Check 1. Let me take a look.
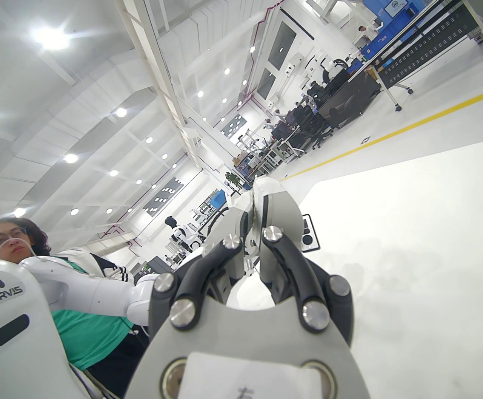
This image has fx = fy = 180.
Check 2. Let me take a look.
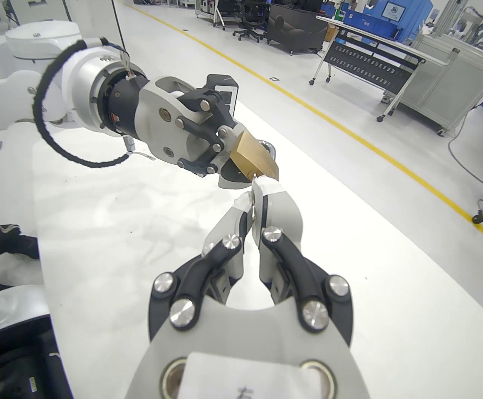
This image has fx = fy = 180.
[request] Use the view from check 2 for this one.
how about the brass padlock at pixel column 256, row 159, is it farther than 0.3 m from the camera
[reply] No
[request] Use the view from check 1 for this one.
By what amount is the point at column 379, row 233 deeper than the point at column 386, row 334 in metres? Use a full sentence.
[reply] The extra depth of the point at column 379, row 233 over the point at column 386, row 334 is 0.14 m.
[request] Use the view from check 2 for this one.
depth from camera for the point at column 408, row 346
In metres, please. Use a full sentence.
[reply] The point at column 408, row 346 lies at roughly 0.24 m from the camera.
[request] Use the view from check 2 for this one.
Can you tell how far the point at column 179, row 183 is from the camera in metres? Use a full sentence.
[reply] Judging by eye, the point at column 179, row 183 is 0.40 m from the camera.
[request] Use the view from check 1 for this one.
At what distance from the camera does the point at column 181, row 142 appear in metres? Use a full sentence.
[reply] The image puts the point at column 181, row 142 at a depth of 6.53 m.
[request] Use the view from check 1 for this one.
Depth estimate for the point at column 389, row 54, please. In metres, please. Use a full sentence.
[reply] The range from the camera to the point at column 389, row 54 is 1.96 m.
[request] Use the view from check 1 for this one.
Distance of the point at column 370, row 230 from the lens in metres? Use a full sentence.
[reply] The distance between the camera and the point at column 370, row 230 comes out to 0.39 m.
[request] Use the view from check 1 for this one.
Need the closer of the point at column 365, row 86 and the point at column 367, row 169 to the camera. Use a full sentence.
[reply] Between the point at column 365, row 86 and the point at column 367, row 169, the lens is nearest to the point at column 367, row 169.
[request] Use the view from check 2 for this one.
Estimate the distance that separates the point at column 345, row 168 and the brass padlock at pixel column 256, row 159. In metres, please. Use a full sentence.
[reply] Measured point to point, the point at column 345, row 168 and the brass padlock at pixel column 256, row 159 are 1.61 m apart.
